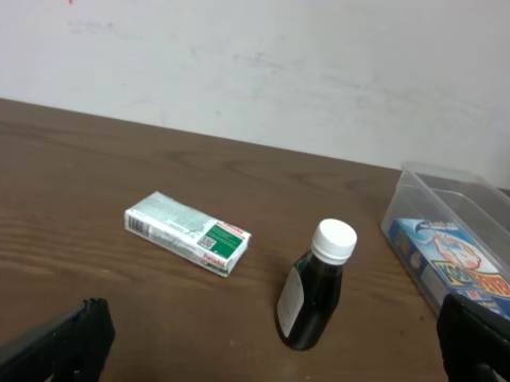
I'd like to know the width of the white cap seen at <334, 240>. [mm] around 29 mm
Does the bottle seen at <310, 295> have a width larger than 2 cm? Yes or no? yes
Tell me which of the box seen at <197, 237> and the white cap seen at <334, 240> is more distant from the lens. the box
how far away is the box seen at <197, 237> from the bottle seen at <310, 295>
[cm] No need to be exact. around 13 cm
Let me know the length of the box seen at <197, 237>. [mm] around 121 mm
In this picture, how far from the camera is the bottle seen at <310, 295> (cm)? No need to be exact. around 26 cm
